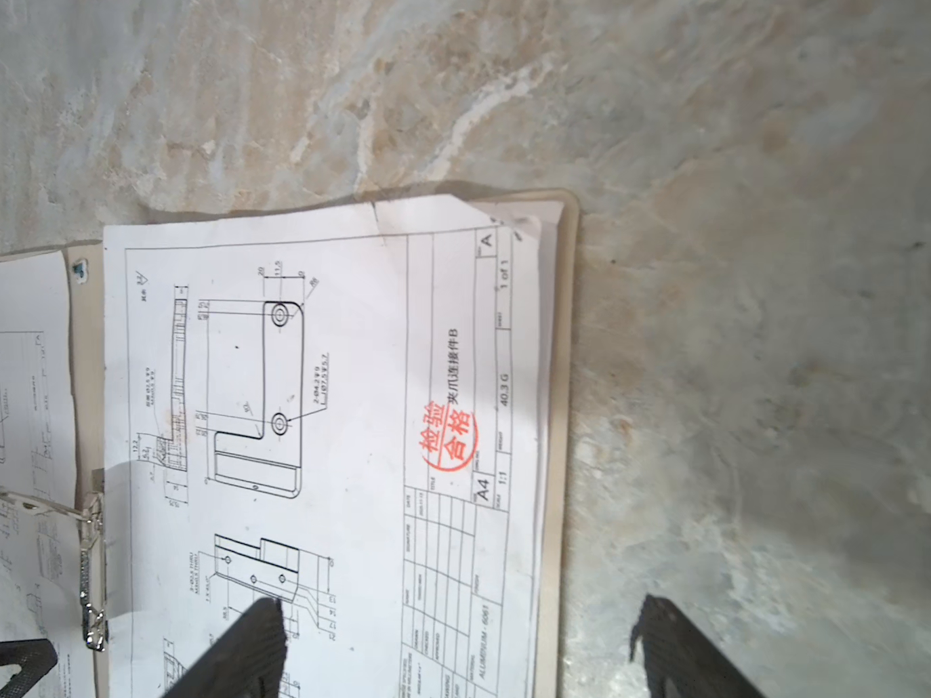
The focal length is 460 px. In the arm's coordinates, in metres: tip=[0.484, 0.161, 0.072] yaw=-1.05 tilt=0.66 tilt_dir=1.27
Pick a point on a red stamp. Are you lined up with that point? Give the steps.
Red stamp: at (448, 444)
Where the gripper would land, going straight down: (532, 537)
Error right in the image: about -0.029 m
Error up in the image: about 0.024 m
Image right, in the arm's axes = (cos(yaw), sin(yaw)) = (cos(-1.05), sin(-1.05)) = (0.498, -0.867)
Image up, in the arm's axes = (-sin(yaw), cos(yaw)) = (0.867, 0.498)
Move = error right * image right + error up * image up = -0.029 * (0.498, -0.867) + 0.024 * (0.867, 0.498) = (0.006, 0.037) m
Goal = tip + move = (0.484, 0.161) + (0.006, 0.037) = (0.490, 0.198) m
Length of the move = sqrt(0.006^2 + 0.037^2) = 0.037 m
Lined up (within 0.02 m)? 0.037 >= 0.02, so no
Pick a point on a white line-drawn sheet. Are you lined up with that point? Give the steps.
White line-drawn sheet: at (326, 343)
Where the gripper would land, going straight down: (532, 537)
Error right in the image: about -0.081 m
Error up in the image: about 0.057 m
Image right, in the arm's axes = (cos(yaw), sin(yaw)) = (cos(-1.05), sin(-1.05)) = (0.498, -0.867)
Image up, in the arm's axes = (-sin(yaw), cos(yaw)) = (0.867, 0.498)
Move = error right * image right + error up * image up = -0.081 * (0.498, -0.867) + 0.057 * (0.867, 0.498) = (0.009, 0.099) m
Goal = tip + move = (0.484, 0.161) + (0.009, 0.099) = (0.493, 0.260) m
Length of the move = sqrt(0.009^2 + 0.099^2) = 0.099 m
Lined up (within 0.02 m)? 0.099 >= 0.02, so no
